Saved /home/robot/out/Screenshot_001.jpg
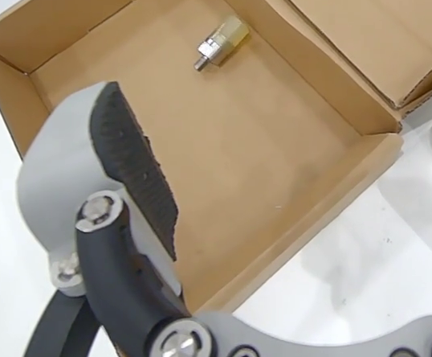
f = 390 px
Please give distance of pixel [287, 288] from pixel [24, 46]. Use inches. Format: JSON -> {"answer_in": 13.1}
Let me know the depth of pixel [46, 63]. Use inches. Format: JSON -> {"answer_in": 17.0}
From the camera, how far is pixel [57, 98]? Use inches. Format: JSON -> {"answer_in": 16.3}
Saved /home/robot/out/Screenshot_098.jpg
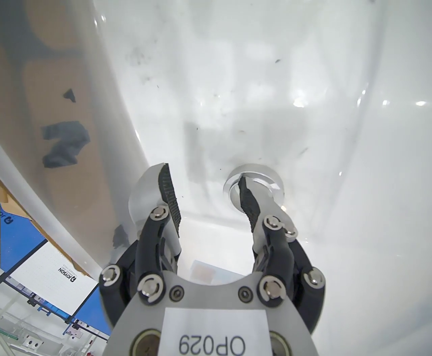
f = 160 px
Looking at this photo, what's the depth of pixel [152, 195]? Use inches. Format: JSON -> {"answer_in": 4.1}
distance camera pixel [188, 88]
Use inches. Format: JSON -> {"answer_in": 4.6}
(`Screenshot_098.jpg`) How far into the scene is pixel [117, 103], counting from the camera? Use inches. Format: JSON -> {"answer_in": 5.3}
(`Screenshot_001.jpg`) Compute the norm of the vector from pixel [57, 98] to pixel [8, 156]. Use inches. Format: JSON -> {"answer_in": 2.7}
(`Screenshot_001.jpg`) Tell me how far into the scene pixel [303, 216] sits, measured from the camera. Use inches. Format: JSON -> {"answer_in": 9.5}
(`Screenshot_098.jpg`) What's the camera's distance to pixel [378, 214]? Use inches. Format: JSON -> {"answer_in": 4.6}
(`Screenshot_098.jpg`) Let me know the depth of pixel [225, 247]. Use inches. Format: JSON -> {"answer_in": 8.1}
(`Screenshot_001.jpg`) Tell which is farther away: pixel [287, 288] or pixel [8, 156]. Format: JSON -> {"answer": "pixel [8, 156]"}
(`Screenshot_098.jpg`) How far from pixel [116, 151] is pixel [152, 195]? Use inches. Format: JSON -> {"answer_in": 2.7}
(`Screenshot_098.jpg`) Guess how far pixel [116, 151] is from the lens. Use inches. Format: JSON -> {"answer_in": 5.6}
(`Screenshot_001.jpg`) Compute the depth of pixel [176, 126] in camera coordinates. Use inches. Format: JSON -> {"answer_in": 14.3}
